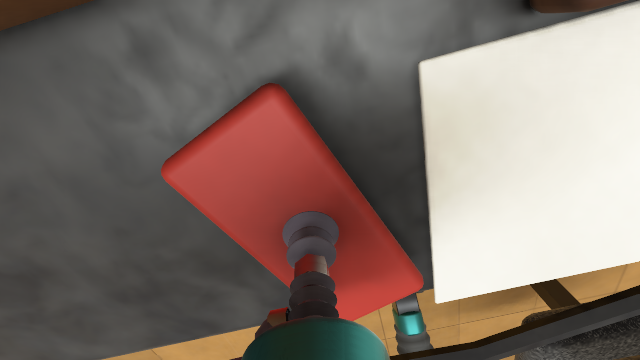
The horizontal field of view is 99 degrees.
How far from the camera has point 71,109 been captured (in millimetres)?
115

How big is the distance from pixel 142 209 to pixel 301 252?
93 millimetres

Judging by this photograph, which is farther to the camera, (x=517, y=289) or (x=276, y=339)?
(x=517, y=289)

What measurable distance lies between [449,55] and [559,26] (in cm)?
4.3

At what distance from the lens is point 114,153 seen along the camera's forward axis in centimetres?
12.6

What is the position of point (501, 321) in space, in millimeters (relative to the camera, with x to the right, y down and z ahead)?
(983, 766, 1482)

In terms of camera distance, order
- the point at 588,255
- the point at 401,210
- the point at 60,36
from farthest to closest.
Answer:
the point at 588,255 → the point at 401,210 → the point at 60,36

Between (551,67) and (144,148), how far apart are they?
18.1cm

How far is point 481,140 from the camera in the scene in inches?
5.11

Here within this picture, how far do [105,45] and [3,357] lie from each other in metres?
0.25

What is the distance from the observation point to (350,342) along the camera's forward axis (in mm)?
62

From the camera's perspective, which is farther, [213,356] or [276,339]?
[213,356]

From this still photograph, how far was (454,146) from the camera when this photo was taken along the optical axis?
0.13 meters

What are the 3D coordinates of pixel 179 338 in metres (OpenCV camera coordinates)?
(-0.101, 0.114, 0.196)

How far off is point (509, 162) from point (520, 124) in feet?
0.06

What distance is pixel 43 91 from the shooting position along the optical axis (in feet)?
0.36

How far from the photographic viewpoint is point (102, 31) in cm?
10.2

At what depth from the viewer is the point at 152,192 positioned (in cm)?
13.7

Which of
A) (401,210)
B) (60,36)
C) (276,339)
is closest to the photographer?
(276,339)

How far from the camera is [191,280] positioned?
0.17m

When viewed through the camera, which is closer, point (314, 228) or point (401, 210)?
point (314, 228)

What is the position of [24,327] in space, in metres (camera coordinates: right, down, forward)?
(-0.196, 0.098, 0.181)

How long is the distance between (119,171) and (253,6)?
0.10 m
